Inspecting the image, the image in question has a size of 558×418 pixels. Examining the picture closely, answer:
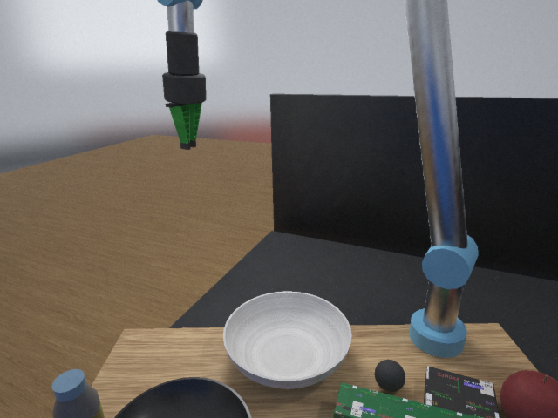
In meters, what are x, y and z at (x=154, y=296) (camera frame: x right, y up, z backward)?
(-0.650, -0.458, -1.881)

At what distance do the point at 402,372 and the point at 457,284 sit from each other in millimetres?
138

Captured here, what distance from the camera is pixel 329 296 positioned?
68.2cm

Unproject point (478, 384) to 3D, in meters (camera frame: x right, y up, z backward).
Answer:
(0.255, -0.225, -0.460)

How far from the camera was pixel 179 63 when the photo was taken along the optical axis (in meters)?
0.67

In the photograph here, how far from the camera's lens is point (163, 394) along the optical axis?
18.06 inches

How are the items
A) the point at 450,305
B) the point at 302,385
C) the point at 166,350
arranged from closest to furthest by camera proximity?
the point at 302,385
the point at 450,305
the point at 166,350

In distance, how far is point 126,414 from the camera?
0.43 metres

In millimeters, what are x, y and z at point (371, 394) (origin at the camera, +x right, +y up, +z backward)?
(113, -225, -437)

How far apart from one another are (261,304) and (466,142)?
1.699 ft

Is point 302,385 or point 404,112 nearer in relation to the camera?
point 302,385

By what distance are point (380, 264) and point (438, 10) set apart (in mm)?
512

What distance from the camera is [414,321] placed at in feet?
1.83

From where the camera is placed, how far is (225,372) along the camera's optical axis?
0.52 metres

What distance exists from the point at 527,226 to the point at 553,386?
1.368 feet

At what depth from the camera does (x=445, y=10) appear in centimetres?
41.8

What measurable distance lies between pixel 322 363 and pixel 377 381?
3.16 inches

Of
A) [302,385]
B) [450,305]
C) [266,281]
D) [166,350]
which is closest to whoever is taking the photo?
[302,385]

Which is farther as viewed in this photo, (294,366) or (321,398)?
(294,366)

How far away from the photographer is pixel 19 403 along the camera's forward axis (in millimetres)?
1298

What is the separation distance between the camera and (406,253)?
2.832ft

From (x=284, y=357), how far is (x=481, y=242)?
0.52m

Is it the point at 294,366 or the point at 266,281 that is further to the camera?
the point at 266,281
